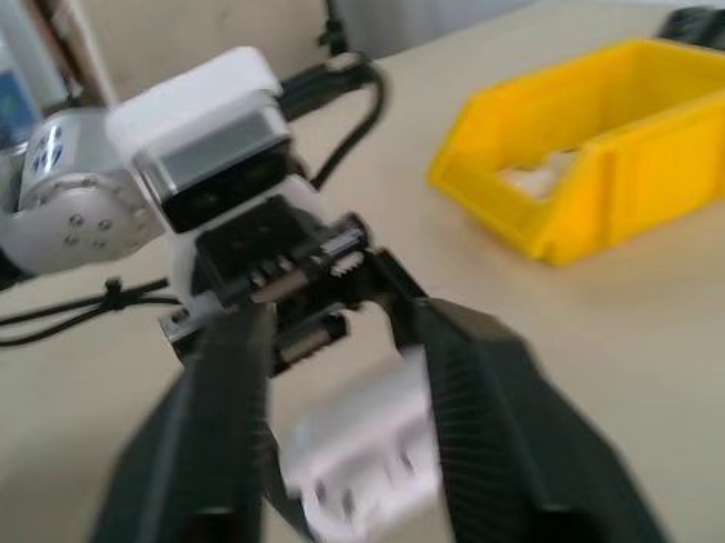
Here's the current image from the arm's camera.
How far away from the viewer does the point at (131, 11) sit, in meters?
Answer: 1.012m
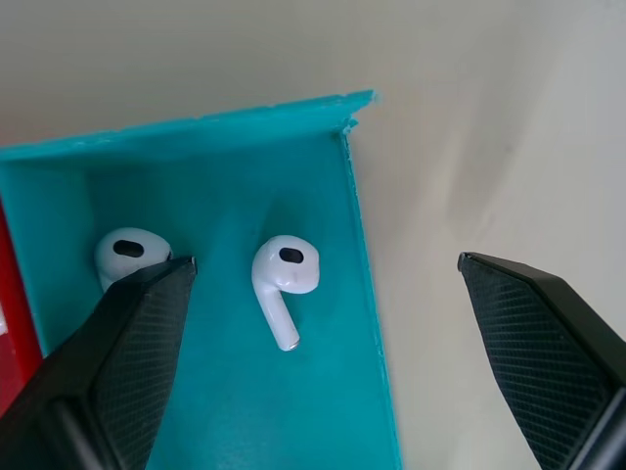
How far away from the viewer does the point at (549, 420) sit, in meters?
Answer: 0.068m
